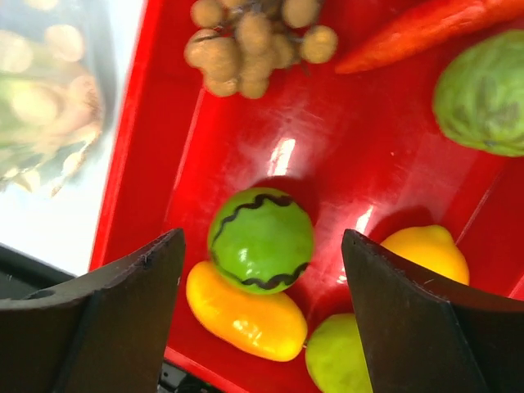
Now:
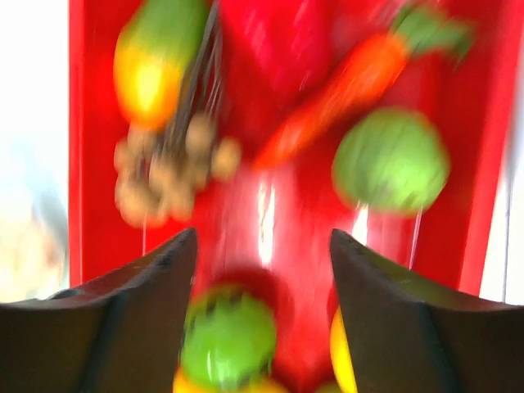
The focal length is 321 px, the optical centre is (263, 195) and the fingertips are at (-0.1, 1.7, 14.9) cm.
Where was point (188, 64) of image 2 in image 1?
out of view
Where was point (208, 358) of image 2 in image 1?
[242, 254]
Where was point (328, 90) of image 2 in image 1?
out of view
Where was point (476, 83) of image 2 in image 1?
out of view
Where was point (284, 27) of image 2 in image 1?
out of view
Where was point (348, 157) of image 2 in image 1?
[466, 72]
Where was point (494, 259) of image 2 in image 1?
out of view
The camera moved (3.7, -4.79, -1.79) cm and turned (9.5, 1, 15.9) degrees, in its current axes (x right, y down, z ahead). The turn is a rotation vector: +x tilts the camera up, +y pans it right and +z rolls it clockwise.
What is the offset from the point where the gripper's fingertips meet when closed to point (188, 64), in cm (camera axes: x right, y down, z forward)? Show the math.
Match in image 1: out of view, so can't triangulate
Depth by eye ≈ 25.6 cm
Right of the camera ≈ -6.0 cm
Down from the camera ≈ -10.6 cm
From the fingertips = (right, down, depth) - fingertips = (-6.0, -10.6, 25.6) - (-0.1, 1.7, 14.9) = (-5.9, -12.3, 10.7) cm
If I closed now, would that point be between the fingertips? no
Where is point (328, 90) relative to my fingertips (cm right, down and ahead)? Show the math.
Match in image 1: out of view, so can't triangulate
Depth by eye ≈ 22.7 cm
Right of the camera = (x - centre x) * depth / focal length = (328 - 263) * 22.7 / 321 = 4.6 cm
Down from the camera = (y - centre y) * depth / focal length = (90 - 195) * 22.7 / 321 = -7.4 cm
From the fingertips = (right, down, depth) - fingertips = (4.6, -7.4, 22.7) - (-0.1, 1.7, 14.9) = (4.7, -9.1, 7.8) cm
If I closed now, would that point be between the fingertips? no
